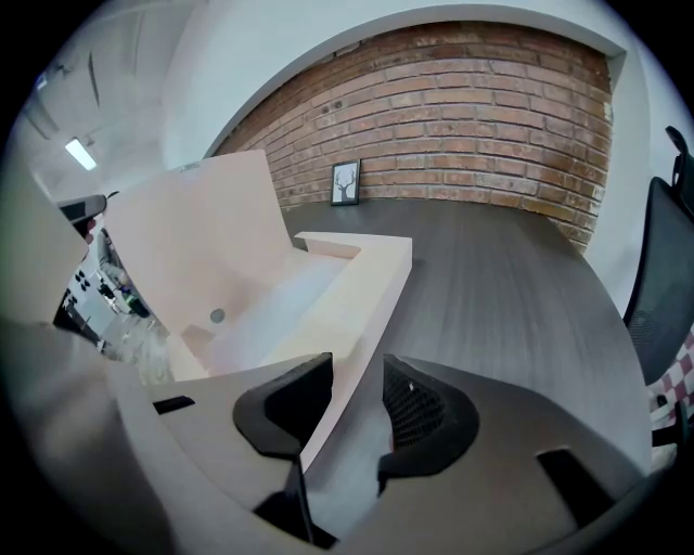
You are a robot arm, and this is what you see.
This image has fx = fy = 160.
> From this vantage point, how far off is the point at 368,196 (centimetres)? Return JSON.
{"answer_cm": 71.4}
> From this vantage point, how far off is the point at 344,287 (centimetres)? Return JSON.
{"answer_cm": 16.1}
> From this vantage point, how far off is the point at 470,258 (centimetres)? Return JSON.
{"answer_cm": 26.1}
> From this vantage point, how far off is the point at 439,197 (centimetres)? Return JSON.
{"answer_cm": 56.2}
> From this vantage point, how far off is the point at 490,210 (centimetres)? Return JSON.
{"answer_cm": 42.8}
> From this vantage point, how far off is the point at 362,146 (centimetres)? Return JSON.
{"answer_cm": 58.1}
